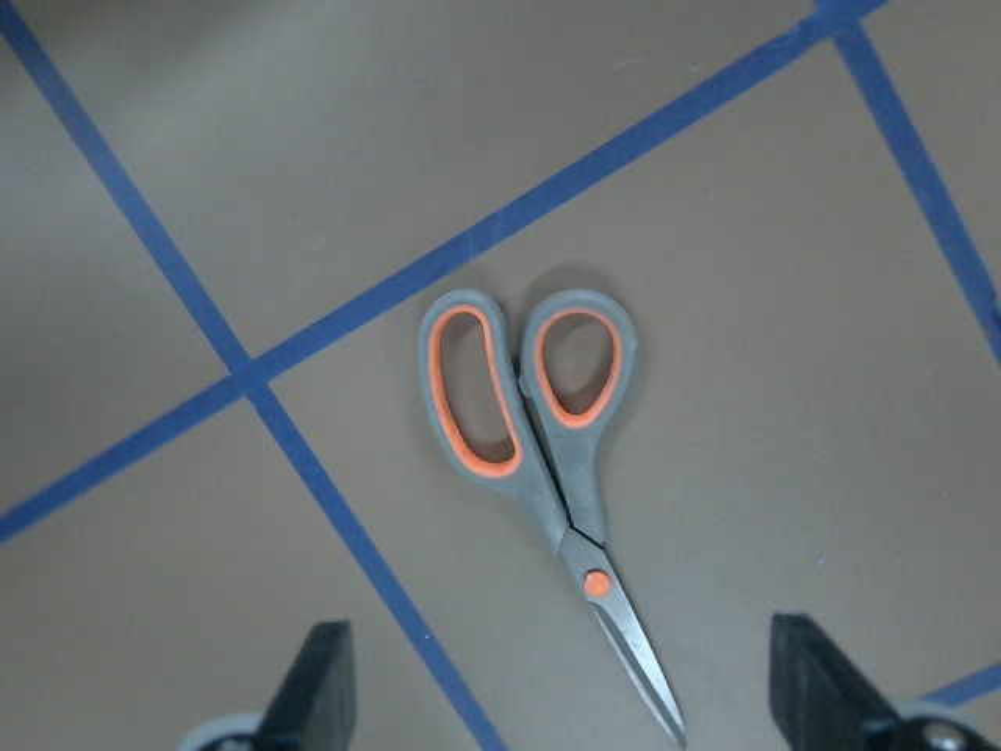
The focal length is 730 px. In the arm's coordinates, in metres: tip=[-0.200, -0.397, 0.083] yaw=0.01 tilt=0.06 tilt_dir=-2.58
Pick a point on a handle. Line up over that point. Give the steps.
Handle: pixel (520, 477)
Going straight down, the gripper lands at: (553, 512)
Gap right in the image ≈ -0.011 m
Gap up in the image ≈ 0.013 m
Image right, in the arm's axes = (cos(yaw), sin(yaw)) = (cos(0.01), sin(0.01)) = (1.000, 0.010)
Image up, in the arm's axes = (-sin(yaw), cos(yaw)) = (-0.010, 1.000)
Move = gap right * image right + gap up * image up = -0.011 * (1.000, 0.010) + 0.013 * (-0.010, 1.000) = (-0.011, 0.013) m
Goal = tip + move = (-0.200, -0.397) + (-0.011, 0.013) = (-0.211, -0.384) m
Distance to move = sqrt((-0.011)^2 + 0.013^2) = 0.017 m
Lined up already (within 0.02 m)? 0.017 < 0.02, so yes
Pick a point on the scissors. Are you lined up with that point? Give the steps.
Scissors: pixel (554, 485)
Going straight down, the gripper lands at: (553, 512)
Gap right in the image ≈ 0.000 m
Gap up in the image ≈ 0.009 m
Image right, in the arm's axes = (cos(yaw), sin(yaw)) = (cos(0.01), sin(0.01)) = (1.000, 0.010)
Image up, in the arm's axes = (-sin(yaw), cos(yaw)) = (-0.010, 1.000)
Move = gap right * image right + gap up * image up = 0.000 * (1.000, 0.010) + 0.009 * (-0.010, 1.000) = (0.000, 0.009) m
Goal = tip + move = (-0.200, -0.397) + (0.000, 0.009) = (-0.200, -0.388) m
Distance to move = sqrt(0.000^2 + 0.009^2) = 0.009 m
Lined up (within 0.02 m)? 0.009 < 0.02, so yes
